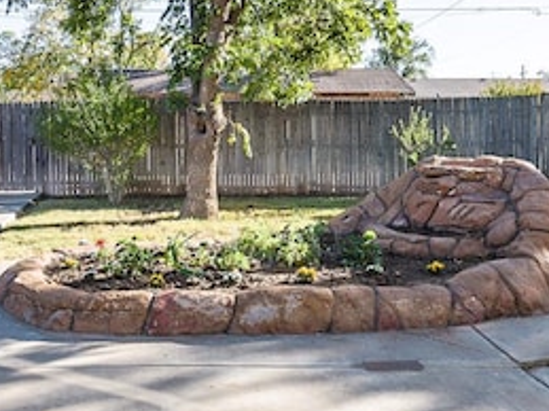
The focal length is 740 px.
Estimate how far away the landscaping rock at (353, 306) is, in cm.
439.3
